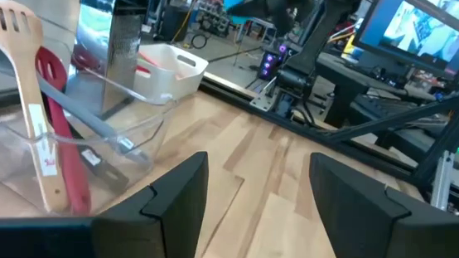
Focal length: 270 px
Operator: Which side of the slotted wooden spatula at pixel (22, 64) do I nudge, left or right, so it ends up farther from the middle of the image?
Robot: right
Operator: Compared with the slotted wooden spatula at pixel (22, 64), does the grey-handled utensil at pixel (92, 126) have more room between it and the photo's bottom edge?
Robot: no
Operator: In the camera's image, would moving the grey-handled utensil at pixel (92, 126) straight to the right head it toward the slotted wooden spatula at pixel (22, 64)?
Robot: no
